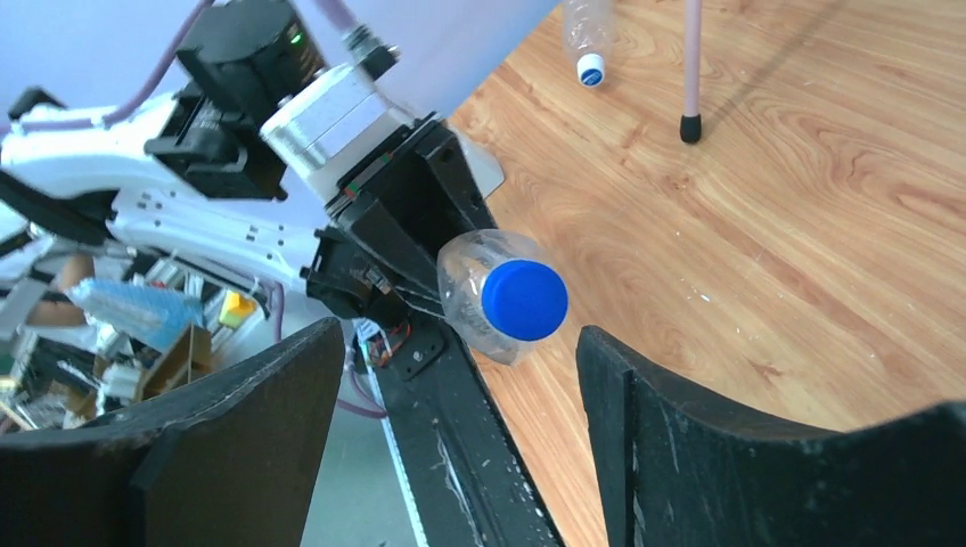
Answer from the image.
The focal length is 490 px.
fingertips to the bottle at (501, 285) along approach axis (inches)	1.1
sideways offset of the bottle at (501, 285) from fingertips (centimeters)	right 1.4
